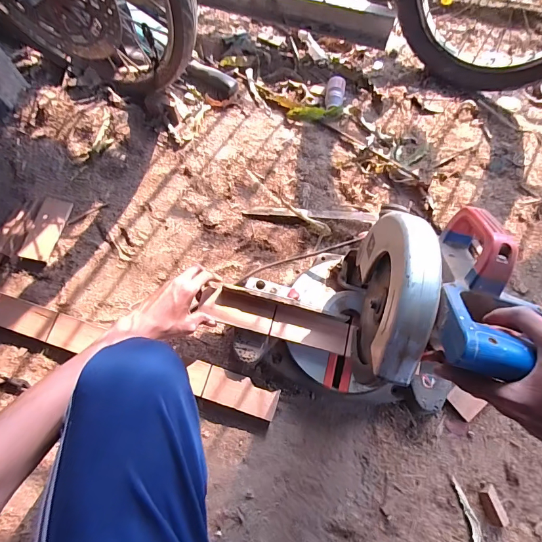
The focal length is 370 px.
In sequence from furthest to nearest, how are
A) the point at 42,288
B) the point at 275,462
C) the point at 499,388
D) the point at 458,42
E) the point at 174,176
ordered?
the point at 458,42 → the point at 174,176 → the point at 42,288 → the point at 275,462 → the point at 499,388

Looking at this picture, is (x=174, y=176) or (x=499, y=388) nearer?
(x=499, y=388)

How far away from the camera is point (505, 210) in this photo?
2.449 ft

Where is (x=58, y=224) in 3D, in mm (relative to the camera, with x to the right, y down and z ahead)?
(-399, -87, 695)

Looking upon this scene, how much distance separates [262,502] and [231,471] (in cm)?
6.7

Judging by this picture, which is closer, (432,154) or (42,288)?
(42,288)

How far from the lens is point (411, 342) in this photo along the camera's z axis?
0.36 m

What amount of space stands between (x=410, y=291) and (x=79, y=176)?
0.68 m

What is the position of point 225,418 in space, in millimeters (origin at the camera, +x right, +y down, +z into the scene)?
(-76, 246, 620)

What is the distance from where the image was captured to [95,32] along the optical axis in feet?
2.10

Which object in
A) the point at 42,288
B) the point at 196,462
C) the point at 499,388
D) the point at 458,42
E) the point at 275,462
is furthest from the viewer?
the point at 458,42

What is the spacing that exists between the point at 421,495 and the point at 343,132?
2.263 ft

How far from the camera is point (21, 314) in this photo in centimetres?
64.3

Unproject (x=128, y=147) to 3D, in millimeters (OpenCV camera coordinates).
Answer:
(-288, -251, 752)

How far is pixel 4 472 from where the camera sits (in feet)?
1.05

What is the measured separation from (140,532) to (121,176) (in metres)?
0.62

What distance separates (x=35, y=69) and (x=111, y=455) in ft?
2.83

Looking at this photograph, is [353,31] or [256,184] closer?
[256,184]

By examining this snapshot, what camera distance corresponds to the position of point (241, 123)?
779mm

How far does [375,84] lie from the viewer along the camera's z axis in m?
0.83

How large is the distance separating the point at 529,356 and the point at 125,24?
0.84 meters

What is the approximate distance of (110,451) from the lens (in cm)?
31.5

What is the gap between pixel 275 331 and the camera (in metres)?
0.61
